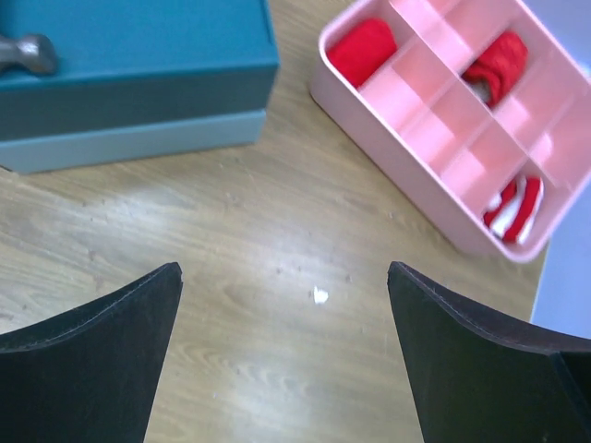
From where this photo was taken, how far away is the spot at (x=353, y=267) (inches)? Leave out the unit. 16.1
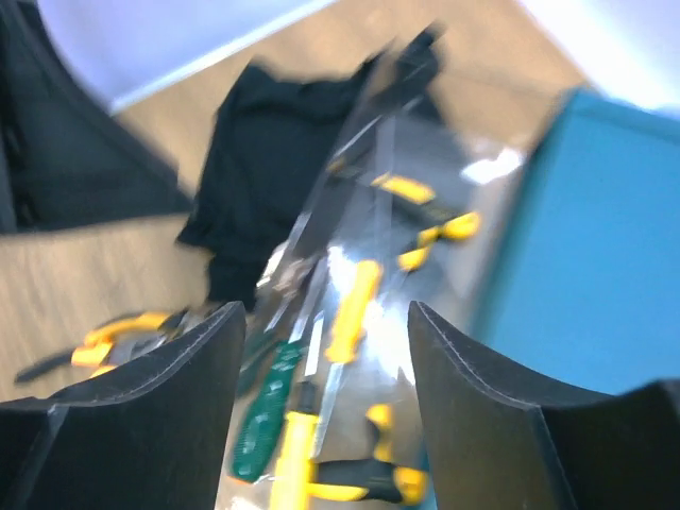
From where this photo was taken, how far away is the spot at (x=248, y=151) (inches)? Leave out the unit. 15.9
